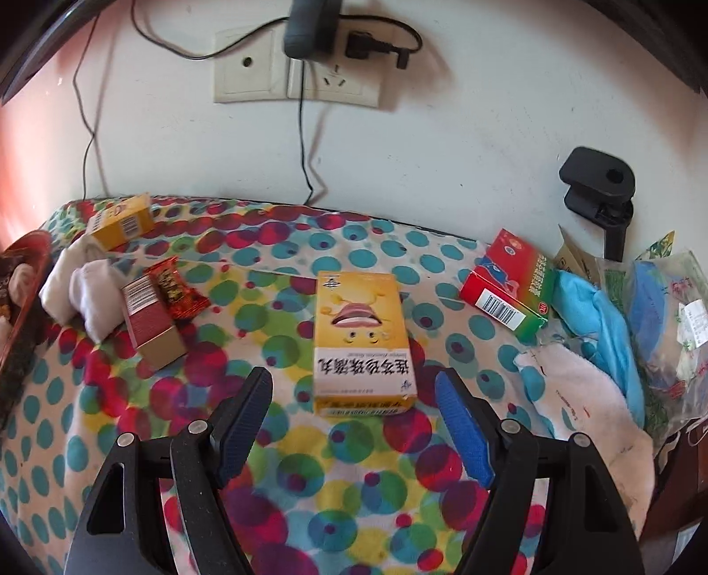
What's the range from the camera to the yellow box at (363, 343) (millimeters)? 141 millimeters.
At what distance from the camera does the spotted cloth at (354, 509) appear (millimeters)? 108 millimeters.
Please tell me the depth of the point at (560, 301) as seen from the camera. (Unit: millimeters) 214 millimeters.
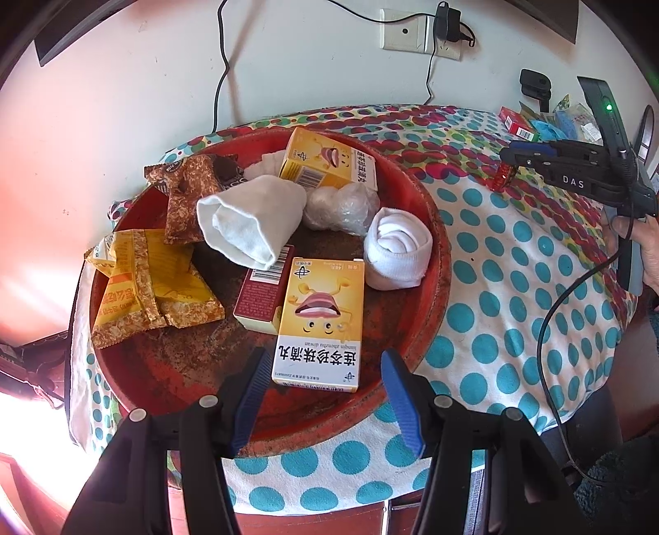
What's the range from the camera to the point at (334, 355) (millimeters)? 142 millimeters.
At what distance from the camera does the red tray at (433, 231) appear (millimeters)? 181 millimeters.
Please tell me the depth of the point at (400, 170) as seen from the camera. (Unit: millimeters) 213 millimeters.
